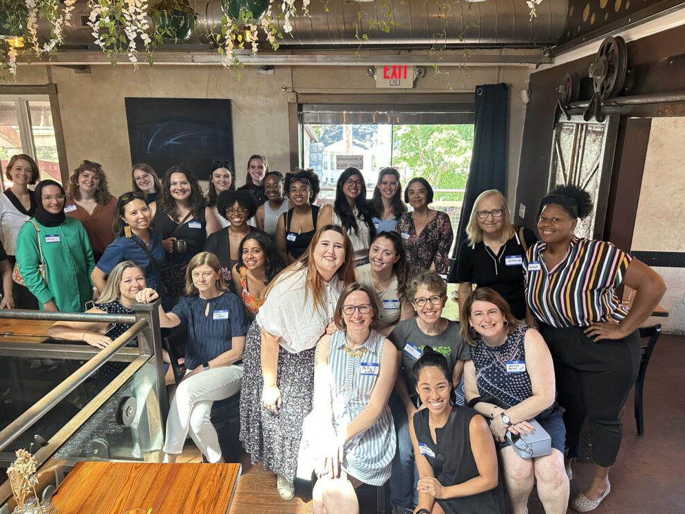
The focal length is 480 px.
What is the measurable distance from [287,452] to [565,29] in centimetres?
392

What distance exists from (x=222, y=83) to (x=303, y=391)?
4350 millimetres

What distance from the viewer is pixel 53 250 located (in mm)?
3219

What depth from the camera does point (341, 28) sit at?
12.8 ft

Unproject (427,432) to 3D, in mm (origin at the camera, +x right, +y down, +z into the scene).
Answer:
(375, 770, 2105)

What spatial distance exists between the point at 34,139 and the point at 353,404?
231 inches

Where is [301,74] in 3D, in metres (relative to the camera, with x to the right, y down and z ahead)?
(-0.47, -2.12, 5.57)

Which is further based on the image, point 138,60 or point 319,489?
point 138,60

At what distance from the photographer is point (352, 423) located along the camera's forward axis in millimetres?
2239

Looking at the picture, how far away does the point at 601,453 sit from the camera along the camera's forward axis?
95.7 inches

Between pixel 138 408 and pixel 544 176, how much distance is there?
420 centimetres

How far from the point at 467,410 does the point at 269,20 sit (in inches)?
82.5

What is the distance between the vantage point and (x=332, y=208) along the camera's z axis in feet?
12.2

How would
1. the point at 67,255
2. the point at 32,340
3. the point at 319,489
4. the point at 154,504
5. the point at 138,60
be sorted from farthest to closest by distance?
the point at 138,60 > the point at 67,255 > the point at 32,340 > the point at 319,489 > the point at 154,504

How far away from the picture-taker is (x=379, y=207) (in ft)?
12.9

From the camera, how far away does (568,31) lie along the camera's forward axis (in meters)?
4.00

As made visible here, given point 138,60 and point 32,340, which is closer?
point 32,340

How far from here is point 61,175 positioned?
6.04m

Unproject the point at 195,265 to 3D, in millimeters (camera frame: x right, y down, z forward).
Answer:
(-854, 48, 2785)

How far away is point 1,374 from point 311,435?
7.81 feet

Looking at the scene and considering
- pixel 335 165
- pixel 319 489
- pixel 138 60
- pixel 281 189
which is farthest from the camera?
pixel 335 165

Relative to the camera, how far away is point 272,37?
2365 millimetres
